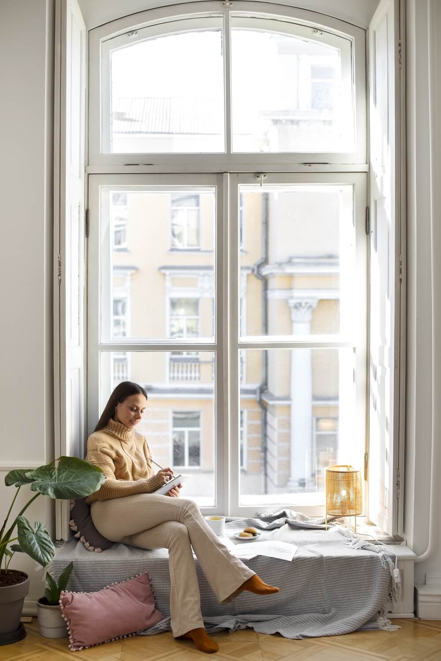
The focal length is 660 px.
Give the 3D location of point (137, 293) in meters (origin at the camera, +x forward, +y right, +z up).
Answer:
(3.55, -0.44, 0.20)

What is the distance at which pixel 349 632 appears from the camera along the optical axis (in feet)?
9.22

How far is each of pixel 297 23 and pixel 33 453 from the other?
262 centimetres

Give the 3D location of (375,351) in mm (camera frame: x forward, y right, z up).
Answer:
(3422, 801, -108)

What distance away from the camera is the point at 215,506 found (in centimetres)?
353

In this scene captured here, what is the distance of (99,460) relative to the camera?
3.06m

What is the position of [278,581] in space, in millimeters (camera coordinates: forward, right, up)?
(2926, 254, -1105)

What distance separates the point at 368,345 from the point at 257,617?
1.48m

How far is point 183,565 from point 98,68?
2.55 metres

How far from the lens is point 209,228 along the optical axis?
3.55 meters

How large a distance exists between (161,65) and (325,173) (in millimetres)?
1066

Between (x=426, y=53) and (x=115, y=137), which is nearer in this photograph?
(x=426, y=53)

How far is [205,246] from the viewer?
3.56m

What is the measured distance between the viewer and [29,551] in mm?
2533

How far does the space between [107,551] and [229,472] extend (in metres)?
0.78

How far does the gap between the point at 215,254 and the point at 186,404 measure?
32.2 inches

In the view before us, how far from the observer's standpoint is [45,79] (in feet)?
9.84

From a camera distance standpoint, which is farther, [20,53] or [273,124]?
[273,124]

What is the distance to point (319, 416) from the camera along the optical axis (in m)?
3.57

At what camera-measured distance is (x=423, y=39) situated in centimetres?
302

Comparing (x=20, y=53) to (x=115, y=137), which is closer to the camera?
(x=20, y=53)
